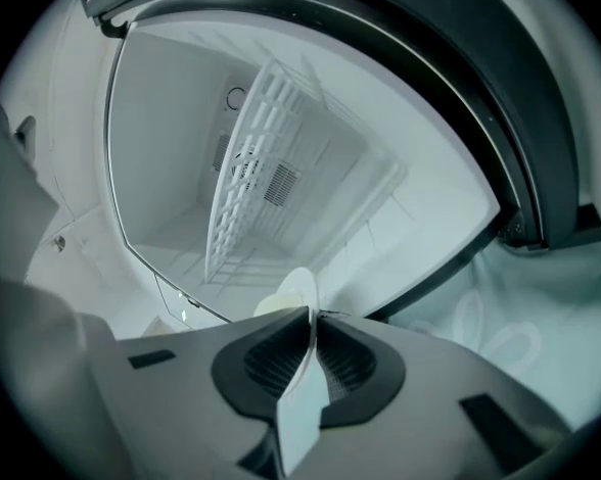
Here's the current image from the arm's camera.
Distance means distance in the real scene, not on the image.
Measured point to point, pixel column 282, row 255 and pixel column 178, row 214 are 28.8cm apart.
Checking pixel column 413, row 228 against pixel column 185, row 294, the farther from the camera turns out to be pixel column 185, row 294.
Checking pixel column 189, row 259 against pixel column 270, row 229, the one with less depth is pixel column 189, row 259.
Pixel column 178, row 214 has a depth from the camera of 32.7cm.
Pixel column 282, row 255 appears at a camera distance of 41.3cm.
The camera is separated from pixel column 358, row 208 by 29.5cm.
